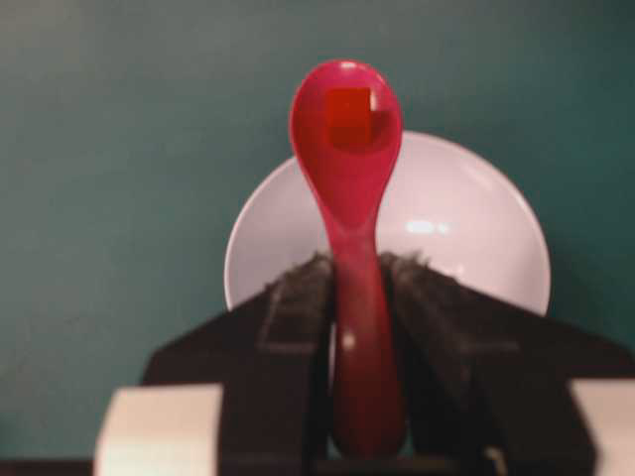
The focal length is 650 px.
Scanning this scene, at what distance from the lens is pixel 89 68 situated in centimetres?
46.8

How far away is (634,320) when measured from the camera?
347 millimetres

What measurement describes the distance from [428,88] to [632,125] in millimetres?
131

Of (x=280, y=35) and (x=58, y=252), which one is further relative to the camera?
(x=280, y=35)

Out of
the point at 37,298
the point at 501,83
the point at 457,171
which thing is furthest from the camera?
the point at 501,83

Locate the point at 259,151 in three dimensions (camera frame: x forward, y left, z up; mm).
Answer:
(421, 35, 63)

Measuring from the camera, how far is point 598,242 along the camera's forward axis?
14.62 inches

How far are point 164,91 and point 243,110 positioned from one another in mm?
61

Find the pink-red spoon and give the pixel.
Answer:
(350,178)

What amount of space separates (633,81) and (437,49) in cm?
13.1

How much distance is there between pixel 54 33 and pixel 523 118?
0.35m

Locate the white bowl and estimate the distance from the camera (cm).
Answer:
(466, 218), 34.6 cm

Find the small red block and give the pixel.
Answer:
(350, 111)

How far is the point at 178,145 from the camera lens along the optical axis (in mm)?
428

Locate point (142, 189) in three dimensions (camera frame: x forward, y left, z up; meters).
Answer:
(0.413, 0.110, 0.037)

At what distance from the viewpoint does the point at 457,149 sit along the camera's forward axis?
0.33 meters

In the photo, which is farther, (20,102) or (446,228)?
(20,102)

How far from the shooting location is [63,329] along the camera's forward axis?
370 millimetres

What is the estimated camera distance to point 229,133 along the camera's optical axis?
0.43 m

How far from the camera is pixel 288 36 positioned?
18.46 inches
